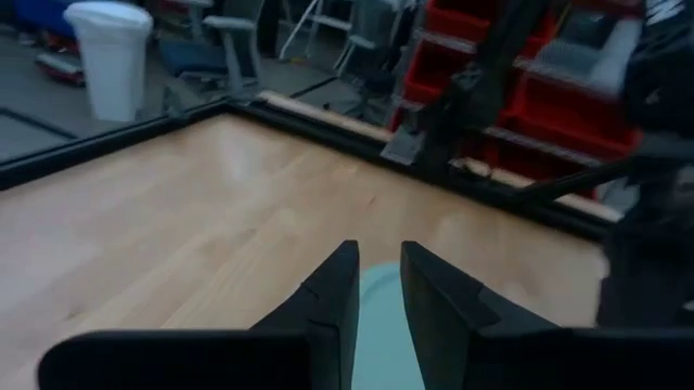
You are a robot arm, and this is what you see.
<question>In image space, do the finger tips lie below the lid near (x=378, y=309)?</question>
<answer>no</answer>
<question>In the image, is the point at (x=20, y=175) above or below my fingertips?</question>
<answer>above</answer>
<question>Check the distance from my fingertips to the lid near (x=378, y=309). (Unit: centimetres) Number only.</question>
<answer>20.9</answer>
